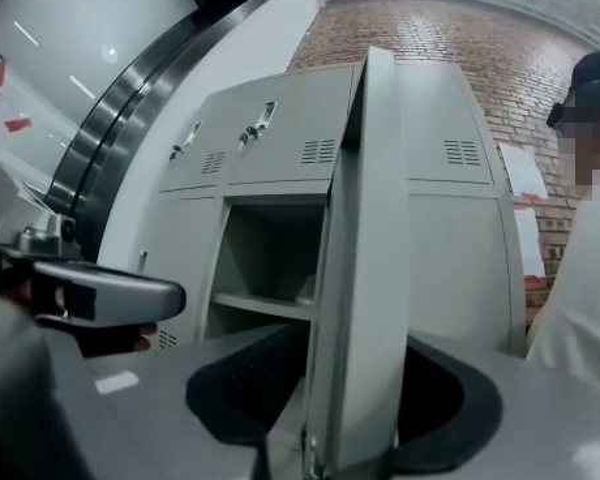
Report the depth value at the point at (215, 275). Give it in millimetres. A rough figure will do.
422
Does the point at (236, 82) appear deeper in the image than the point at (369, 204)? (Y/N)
Y
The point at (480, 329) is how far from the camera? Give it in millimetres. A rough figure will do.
192
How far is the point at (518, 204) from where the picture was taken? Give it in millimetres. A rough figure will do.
496
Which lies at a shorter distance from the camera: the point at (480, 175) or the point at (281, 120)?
point at (480, 175)
